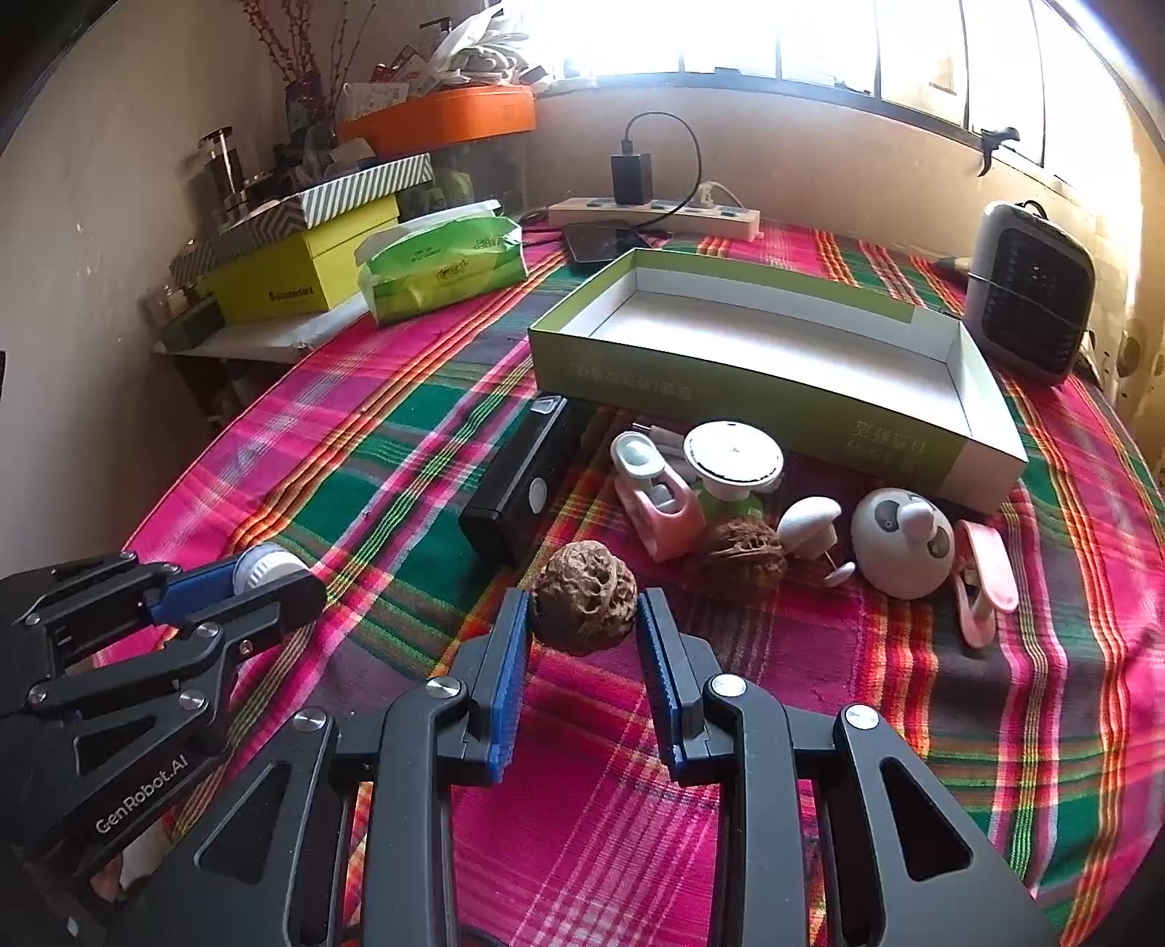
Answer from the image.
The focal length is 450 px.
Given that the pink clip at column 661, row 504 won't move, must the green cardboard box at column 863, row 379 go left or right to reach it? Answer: Left.
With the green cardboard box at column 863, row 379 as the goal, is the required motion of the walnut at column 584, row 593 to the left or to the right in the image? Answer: Right.
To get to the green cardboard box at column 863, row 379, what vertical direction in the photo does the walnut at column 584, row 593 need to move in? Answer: Up.
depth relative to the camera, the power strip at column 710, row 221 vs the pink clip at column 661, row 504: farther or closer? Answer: Farther.
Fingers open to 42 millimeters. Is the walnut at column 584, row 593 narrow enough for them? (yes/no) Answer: Yes.
